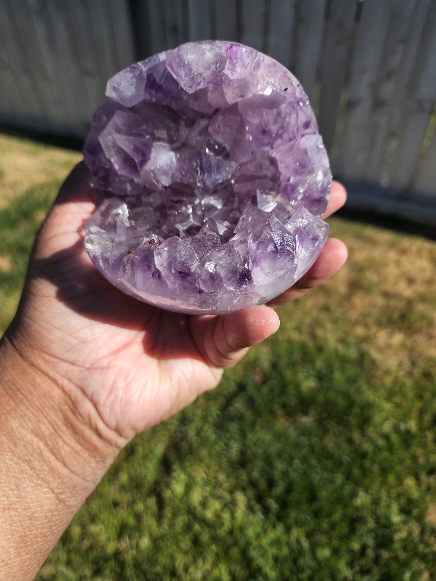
Q1. Planning a pinch grasp on the amethyst geode sphere at pixel [207, 180]: how wide is it? Tell me briefly.
A1. Around 0.096 m across.

